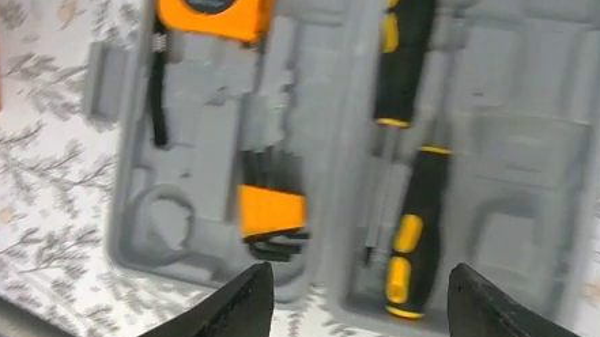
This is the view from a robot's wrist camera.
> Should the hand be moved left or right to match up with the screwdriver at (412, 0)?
The screwdriver at (412, 0)? right.
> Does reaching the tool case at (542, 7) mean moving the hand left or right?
Going by the photo, right.
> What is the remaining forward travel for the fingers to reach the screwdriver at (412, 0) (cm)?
The screwdriver at (412, 0) is 15.9cm ahead.
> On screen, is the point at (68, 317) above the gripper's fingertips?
No.
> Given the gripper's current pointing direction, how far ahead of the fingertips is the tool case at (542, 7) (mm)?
About 164mm along the axis.
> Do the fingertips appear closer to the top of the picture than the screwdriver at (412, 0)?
No.
